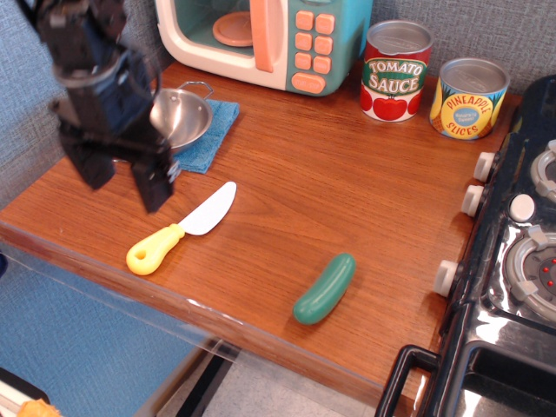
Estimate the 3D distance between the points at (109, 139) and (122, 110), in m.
0.021
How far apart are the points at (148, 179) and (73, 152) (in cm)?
6.9
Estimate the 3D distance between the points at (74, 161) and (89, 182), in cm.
2.1
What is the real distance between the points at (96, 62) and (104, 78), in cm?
1.0
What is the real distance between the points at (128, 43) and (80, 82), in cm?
4.8
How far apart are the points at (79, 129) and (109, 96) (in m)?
0.062
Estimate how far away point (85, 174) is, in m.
0.392
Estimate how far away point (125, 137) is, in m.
0.342
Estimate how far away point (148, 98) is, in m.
0.362
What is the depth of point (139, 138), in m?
0.341
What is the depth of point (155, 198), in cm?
36.7
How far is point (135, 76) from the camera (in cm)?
34.3
